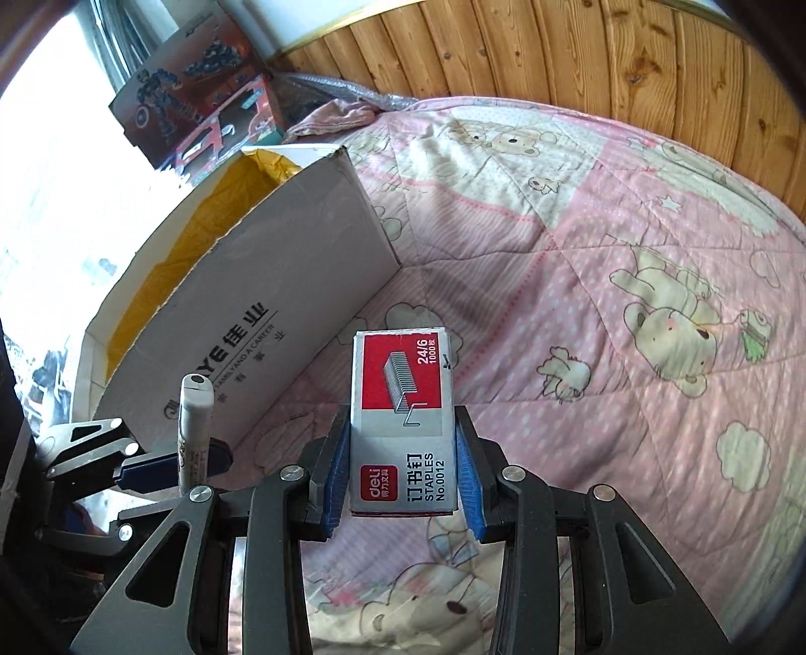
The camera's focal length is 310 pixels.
Q1. I need the actual distance from the bed cover at 617,289 to the box at 401,412, not the on-screen one. Answer in centimetres.
A1. 18.5

Q2. checking depth order, the bed cover at 617,289 or the box at 401,412 nearer the camera?
A2. box

Q3. Let's figure out how wide the box at 401,412 is. Answer in centimetres.
A3. 3.7

